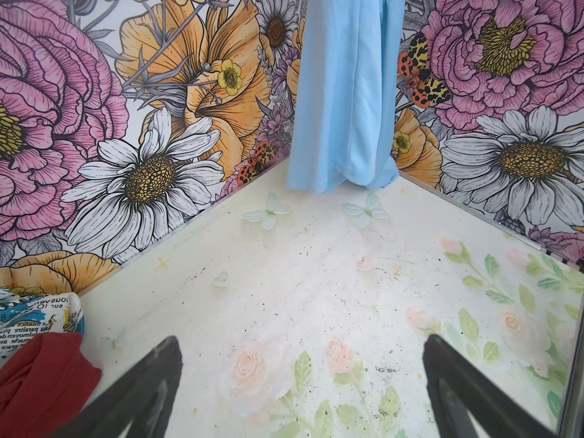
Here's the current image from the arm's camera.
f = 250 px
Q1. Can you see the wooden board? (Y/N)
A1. N.

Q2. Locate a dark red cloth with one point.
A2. (26, 379)

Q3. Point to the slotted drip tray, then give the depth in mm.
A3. I can't see the slotted drip tray here.

